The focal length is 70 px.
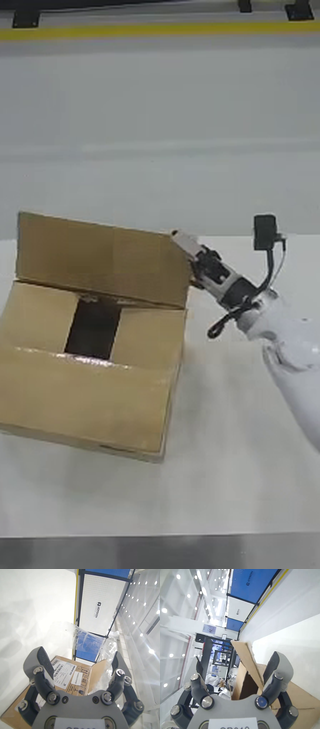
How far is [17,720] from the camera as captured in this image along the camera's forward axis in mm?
135

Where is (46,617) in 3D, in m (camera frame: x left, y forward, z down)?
(0.089, 0.189, -0.083)

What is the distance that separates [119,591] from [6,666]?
2219mm

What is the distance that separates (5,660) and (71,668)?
0.605ft

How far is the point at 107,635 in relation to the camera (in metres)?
2.37

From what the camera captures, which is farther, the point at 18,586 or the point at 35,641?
the point at 35,641

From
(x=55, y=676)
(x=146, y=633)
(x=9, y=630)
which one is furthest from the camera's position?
(x=146, y=633)

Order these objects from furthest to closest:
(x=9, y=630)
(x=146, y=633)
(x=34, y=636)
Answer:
1. (x=146, y=633)
2. (x=34, y=636)
3. (x=9, y=630)

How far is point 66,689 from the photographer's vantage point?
0.20 meters

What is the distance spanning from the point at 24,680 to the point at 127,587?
2268 millimetres

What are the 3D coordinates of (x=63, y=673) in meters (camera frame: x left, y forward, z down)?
(0.056, 0.244, 0.084)

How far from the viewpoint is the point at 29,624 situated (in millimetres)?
146

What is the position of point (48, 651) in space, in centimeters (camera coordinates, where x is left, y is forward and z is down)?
(10.8, 24.9, 0.8)

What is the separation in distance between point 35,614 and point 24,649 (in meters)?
0.08

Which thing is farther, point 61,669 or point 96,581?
point 96,581

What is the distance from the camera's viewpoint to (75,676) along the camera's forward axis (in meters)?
0.24

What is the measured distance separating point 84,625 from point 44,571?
2317 mm

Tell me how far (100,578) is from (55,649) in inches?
81.52

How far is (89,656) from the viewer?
3229 mm

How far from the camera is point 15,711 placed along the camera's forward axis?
146 millimetres

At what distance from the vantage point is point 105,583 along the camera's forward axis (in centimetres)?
154.8

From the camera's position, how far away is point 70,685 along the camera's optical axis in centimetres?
21.5

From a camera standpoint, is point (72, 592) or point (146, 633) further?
point (146, 633)
